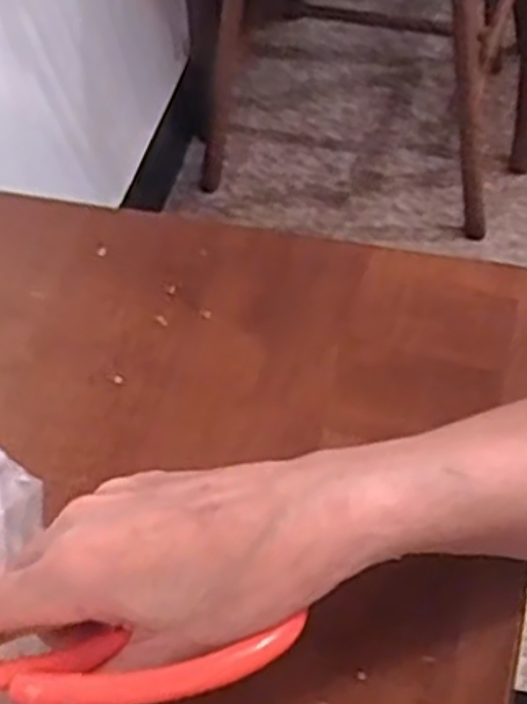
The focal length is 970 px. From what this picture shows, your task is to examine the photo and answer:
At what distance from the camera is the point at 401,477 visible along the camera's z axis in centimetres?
31.9

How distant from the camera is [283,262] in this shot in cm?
50.8

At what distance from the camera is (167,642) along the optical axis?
30.0cm

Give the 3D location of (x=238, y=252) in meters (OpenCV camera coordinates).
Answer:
(-0.013, -0.051, 0.517)

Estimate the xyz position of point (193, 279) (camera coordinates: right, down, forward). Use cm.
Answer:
(-3.5, -3.7, 51.0)

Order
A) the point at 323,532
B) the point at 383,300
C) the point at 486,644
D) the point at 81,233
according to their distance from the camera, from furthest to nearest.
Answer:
1. the point at 81,233
2. the point at 383,300
3. the point at 486,644
4. the point at 323,532

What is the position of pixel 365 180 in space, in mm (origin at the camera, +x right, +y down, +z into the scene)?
(171, -281, 1649)

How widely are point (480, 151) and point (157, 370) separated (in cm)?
127.8

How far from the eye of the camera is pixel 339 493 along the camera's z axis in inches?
12.12

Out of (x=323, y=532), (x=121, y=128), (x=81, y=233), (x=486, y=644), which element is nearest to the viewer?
(x=323, y=532)

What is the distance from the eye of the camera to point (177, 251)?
20.49 inches

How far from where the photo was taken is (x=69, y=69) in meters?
1.340

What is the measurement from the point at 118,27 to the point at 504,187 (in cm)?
64.2

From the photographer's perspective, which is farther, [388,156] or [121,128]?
[388,156]

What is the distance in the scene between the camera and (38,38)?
125.8 centimetres

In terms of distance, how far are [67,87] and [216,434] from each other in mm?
984

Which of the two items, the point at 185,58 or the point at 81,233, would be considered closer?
the point at 81,233

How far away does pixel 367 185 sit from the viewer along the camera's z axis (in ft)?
5.395

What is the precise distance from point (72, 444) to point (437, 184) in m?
1.229

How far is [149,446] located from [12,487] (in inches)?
2.88

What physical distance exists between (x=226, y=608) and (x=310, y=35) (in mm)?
1566

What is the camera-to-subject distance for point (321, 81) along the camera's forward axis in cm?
178.1
